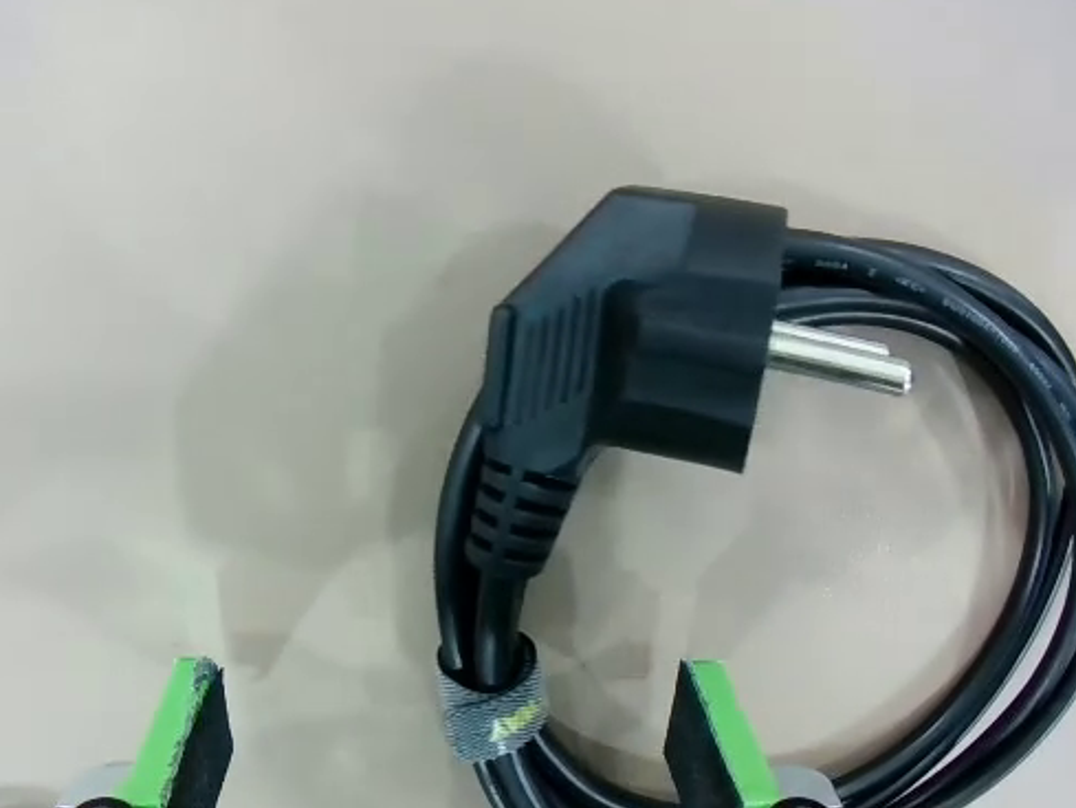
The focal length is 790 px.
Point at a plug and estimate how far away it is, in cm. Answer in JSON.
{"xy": [641, 337], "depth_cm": 9.7}
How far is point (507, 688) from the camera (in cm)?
13.2
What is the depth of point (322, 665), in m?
0.155
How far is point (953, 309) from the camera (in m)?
0.110
